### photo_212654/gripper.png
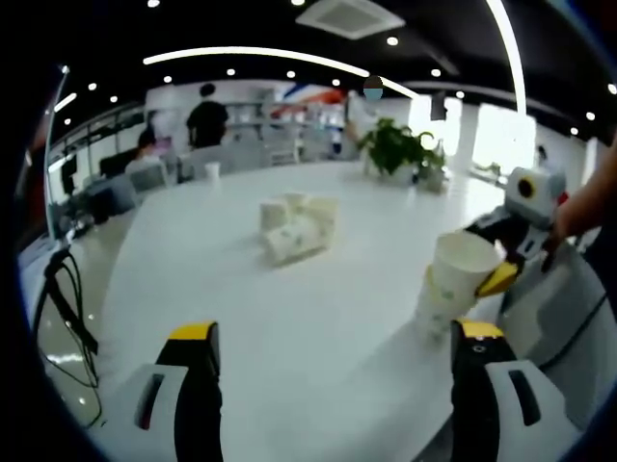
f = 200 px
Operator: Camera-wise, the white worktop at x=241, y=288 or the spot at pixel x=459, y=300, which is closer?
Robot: spot at pixel x=459, y=300
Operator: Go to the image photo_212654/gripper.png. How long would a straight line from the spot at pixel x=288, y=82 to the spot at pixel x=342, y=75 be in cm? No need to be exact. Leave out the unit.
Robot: 174
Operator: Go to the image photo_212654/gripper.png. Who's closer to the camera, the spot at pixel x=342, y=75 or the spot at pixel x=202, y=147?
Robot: spot at pixel x=202, y=147
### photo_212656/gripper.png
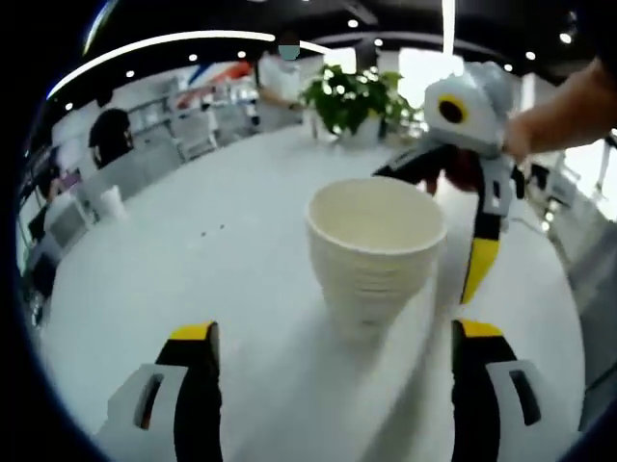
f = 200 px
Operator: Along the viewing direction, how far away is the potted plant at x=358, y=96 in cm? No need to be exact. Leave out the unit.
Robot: 50
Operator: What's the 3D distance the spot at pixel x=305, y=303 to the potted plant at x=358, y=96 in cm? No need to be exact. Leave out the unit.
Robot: 58
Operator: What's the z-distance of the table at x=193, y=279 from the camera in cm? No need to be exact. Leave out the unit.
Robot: 21
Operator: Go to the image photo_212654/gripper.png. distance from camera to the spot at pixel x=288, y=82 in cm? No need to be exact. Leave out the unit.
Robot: 424
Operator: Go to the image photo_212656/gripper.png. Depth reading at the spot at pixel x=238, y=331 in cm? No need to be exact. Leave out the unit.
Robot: 16
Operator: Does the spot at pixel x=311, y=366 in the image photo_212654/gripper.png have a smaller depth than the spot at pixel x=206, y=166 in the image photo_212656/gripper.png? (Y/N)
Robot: Y.
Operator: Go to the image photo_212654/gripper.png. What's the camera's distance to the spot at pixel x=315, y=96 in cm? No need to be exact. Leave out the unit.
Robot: 486
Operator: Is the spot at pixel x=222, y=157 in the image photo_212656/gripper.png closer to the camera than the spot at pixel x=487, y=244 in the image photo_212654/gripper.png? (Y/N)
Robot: N.
